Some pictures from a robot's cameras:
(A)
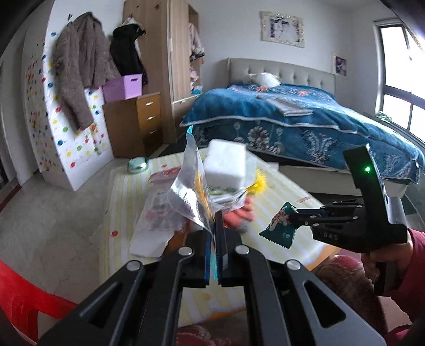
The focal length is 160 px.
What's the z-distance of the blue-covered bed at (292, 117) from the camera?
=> 57.3cm
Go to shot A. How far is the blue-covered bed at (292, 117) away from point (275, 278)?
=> 66.1cm
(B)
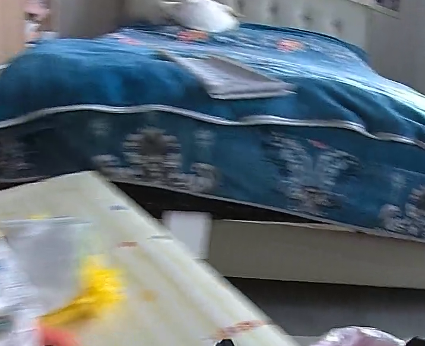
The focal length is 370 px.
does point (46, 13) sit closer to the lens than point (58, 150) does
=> No
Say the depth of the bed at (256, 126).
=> 62.7cm
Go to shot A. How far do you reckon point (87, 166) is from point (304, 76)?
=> 300.4cm
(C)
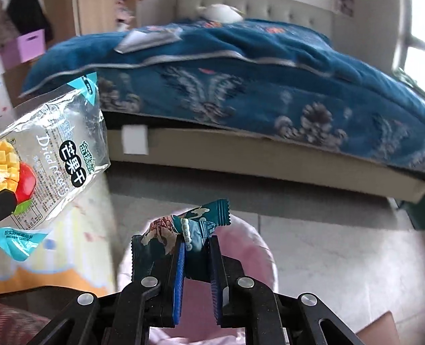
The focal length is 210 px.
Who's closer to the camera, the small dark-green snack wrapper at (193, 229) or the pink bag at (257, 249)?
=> The small dark-green snack wrapper
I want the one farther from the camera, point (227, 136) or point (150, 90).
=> Point (227, 136)
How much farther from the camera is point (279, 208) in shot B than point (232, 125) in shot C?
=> 15.9cm
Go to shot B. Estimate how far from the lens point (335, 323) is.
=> 88.9cm
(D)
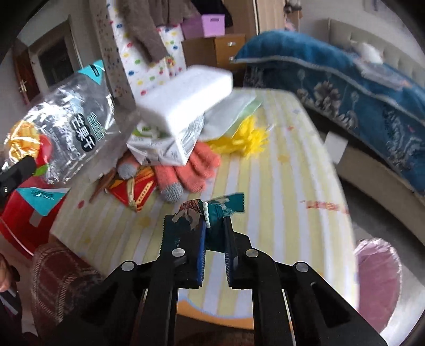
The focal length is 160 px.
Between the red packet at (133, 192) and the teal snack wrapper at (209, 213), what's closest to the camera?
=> The teal snack wrapper
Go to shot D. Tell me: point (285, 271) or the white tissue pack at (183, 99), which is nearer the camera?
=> Point (285, 271)
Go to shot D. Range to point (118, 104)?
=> 178.8cm
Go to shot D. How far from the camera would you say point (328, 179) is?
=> 18.1cm
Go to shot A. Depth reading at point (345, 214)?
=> 16.7cm
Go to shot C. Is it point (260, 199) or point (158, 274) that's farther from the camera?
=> Point (260, 199)
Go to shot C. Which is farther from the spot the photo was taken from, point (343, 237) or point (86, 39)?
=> Point (343, 237)
